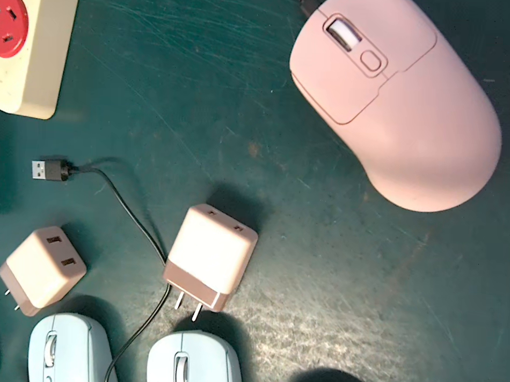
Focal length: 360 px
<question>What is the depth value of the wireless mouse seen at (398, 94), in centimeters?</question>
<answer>15.7 centimeters</answer>
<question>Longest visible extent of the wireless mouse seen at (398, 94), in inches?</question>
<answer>4.3 inches</answer>
